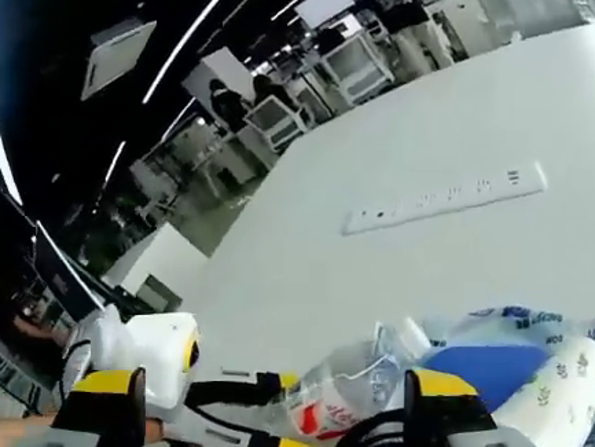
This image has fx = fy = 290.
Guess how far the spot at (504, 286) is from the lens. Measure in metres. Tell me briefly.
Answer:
The depth of the spot at (504, 286) is 0.206 metres.
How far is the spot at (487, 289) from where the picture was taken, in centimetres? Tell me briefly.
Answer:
The spot at (487, 289) has a depth from the camera of 21.8 centimetres.
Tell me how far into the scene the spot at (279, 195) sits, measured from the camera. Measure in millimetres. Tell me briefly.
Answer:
In this image, the depth of the spot at (279, 195) is roughly 749 millimetres.
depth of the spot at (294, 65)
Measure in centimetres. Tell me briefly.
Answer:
Relative to the camera, the spot at (294, 65) sits at a depth of 317.9 centimetres.
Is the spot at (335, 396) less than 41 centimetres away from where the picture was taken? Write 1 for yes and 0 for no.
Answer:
1
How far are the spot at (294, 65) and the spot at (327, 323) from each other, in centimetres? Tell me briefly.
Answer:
The spot at (294, 65) and the spot at (327, 323) are 352.0 centimetres apart.
